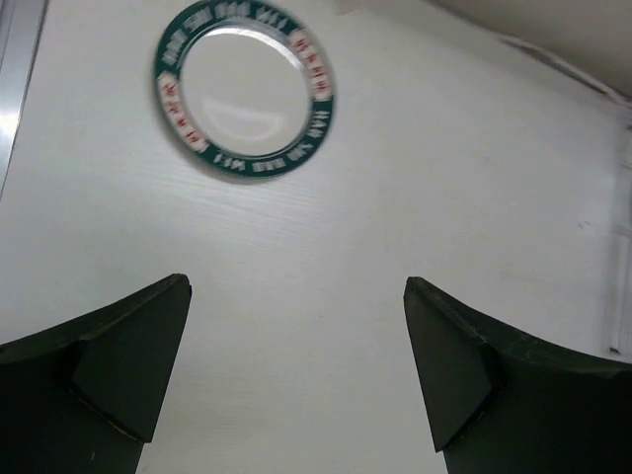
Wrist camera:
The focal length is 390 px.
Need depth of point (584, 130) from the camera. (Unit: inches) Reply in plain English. From the viewpoint of this photo, point (584, 130) is 23.1 in away.
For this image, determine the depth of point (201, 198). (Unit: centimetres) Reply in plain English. The estimated depth of point (201, 198) from the camera is 37.5 cm.
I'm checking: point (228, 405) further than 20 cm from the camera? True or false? true
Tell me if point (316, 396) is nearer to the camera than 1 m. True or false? true
